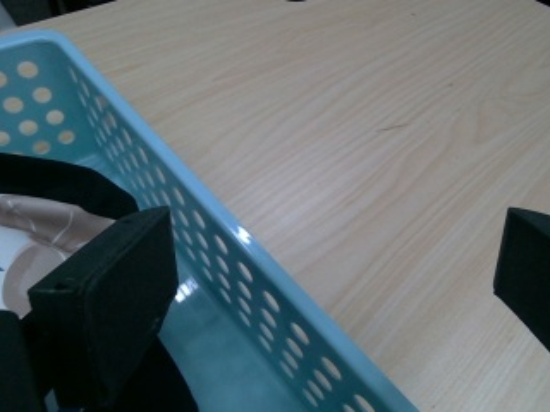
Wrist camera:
If you measured from the camera, would the point at (30,78) or the point at (281,325) be closer? Tell me briefly.
The point at (281,325), it seems.

What depth does the camera see the point at (296,182) at? Tell me briefly.
Roughly 25.7 centimetres from the viewpoint.

Please identify which of the point at (492,57) and the point at (31,69) is nearest the camera. Tell me briefly.
Going with the point at (31,69).

Give me the depth of the point at (318,131). Tell me briefly.
Roughly 28.9 centimetres.

How far does the camera sit from the point at (494,26)? Tell me briefly.
40.3 centimetres.

Measure the point at (281,325) to the point at (296,182), straight line. Tell me briefly.
Estimated: 13.3 centimetres.

